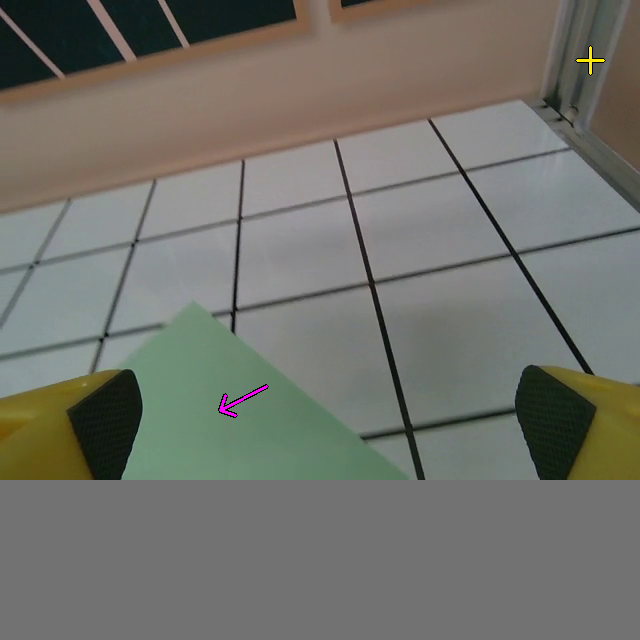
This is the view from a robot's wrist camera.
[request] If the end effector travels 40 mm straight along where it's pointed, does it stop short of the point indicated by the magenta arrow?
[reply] yes
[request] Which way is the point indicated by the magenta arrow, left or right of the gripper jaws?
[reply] left
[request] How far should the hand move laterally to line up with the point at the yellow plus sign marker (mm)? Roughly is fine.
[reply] right 255
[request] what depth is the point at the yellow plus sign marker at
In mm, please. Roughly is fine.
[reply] 373
